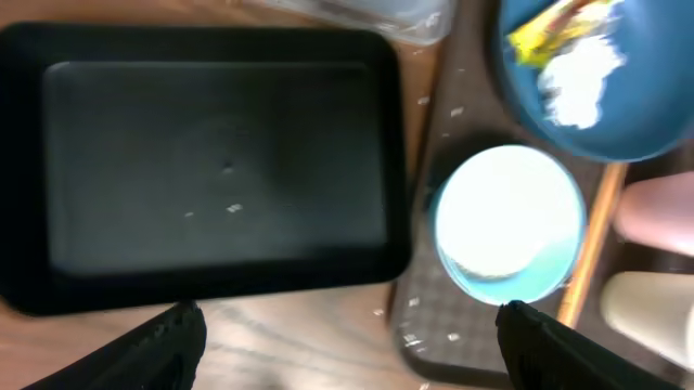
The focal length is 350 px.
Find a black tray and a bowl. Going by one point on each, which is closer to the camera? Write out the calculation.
Black tray: at (203, 156), depth ≈ 27.3 cm
Bowl: at (644, 125), depth ≈ 30.8 cm
Depths: 27.3 < 30.8
Answer: black tray
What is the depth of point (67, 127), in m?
0.258
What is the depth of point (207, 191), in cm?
27.3
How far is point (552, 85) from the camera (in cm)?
29.6
